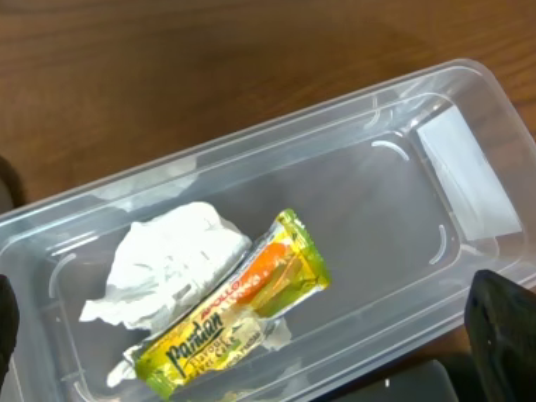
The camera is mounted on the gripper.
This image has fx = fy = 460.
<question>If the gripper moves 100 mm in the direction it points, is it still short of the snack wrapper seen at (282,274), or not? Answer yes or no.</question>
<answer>Yes</answer>
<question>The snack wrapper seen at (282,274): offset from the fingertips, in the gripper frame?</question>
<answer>Right by 30 mm / down by 117 mm / forward by 152 mm</answer>
